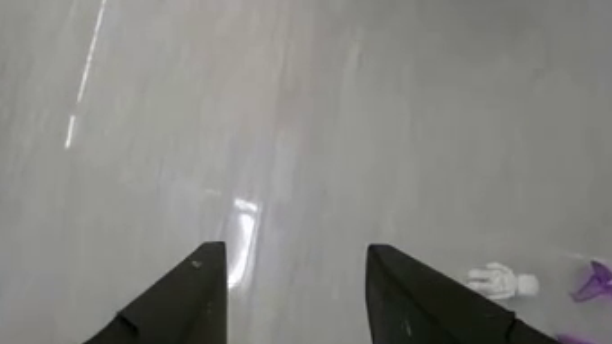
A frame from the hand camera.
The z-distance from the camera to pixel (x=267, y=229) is 283 mm.
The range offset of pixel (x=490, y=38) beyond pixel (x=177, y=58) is 58 mm.
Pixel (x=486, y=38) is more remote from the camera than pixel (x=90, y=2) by 64 mm.
